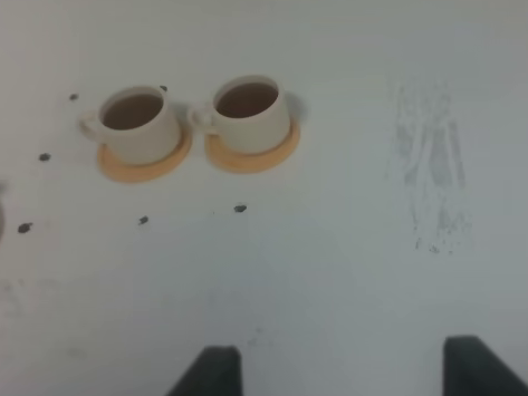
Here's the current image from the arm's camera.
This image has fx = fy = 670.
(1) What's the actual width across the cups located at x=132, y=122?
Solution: 5.6 cm.
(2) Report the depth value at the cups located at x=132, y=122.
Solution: 51.9 cm.
